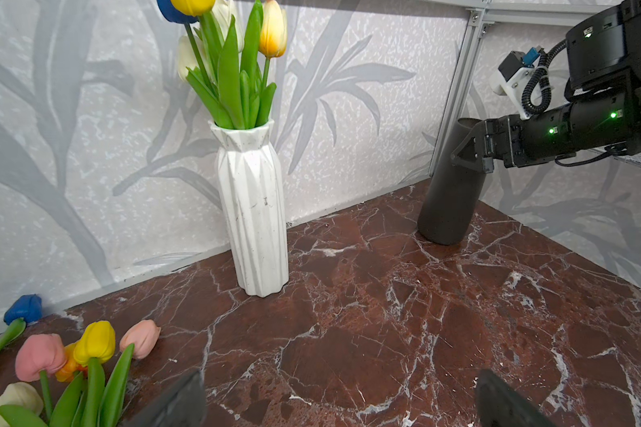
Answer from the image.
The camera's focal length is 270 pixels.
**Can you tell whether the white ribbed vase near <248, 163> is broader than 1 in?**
Yep.

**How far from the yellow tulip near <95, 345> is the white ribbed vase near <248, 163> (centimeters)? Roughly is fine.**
Straight line: 25 cm.

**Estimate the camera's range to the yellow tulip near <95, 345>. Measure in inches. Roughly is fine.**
Maybe 12 in.

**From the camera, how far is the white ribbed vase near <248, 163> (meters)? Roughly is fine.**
0.31 m or so.

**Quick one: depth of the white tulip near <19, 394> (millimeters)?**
That's 273 mm.

